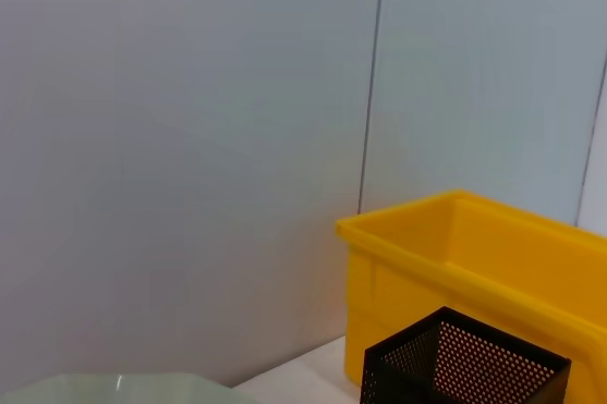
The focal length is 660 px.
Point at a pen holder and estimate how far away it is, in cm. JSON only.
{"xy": [465, 365], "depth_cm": 36.1}
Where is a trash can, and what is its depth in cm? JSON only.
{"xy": [519, 257], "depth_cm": 51.1}
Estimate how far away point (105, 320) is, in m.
0.384
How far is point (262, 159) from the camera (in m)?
0.437
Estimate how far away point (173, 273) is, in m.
0.410
